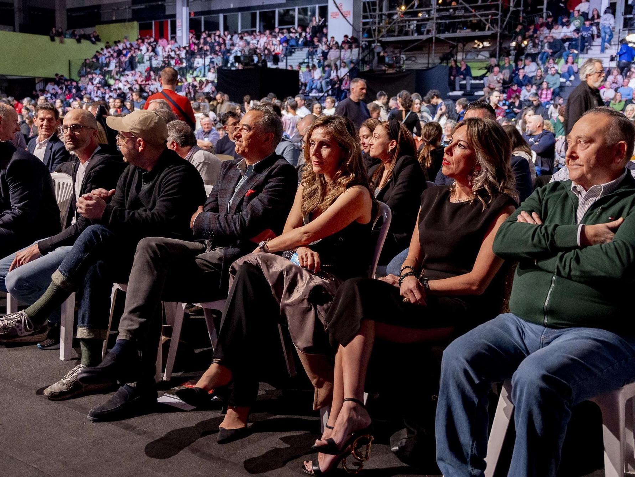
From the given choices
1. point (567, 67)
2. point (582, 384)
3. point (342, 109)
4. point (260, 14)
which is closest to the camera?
point (582, 384)

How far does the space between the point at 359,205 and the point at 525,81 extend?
42.1ft

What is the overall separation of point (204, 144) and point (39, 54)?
1942cm

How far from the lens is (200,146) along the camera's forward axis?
22.8ft

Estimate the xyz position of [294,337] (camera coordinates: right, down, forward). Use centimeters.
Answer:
(-8, 36, 227)

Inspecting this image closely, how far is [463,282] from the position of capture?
2151mm

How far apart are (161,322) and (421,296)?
122 centimetres

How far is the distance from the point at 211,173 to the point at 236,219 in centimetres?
167

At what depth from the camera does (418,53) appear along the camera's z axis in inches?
674

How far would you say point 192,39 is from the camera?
22900mm

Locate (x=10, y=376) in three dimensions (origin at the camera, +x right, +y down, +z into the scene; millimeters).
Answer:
(-1446, 649, 2930)

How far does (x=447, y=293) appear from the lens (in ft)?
7.13

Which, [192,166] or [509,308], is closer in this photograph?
[509,308]

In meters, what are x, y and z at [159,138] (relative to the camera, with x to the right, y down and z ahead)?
(-0.76, -0.48, 3.02)

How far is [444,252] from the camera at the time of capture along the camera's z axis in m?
2.24

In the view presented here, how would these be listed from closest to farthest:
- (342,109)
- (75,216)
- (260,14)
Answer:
1. (75,216)
2. (342,109)
3. (260,14)

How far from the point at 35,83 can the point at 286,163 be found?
77.2ft

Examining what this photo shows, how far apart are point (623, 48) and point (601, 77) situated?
10187mm

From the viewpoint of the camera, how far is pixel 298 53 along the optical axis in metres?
19.4

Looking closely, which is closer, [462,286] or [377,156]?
[462,286]

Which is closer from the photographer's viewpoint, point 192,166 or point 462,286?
point 462,286

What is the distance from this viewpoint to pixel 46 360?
317cm

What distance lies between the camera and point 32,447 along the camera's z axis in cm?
224
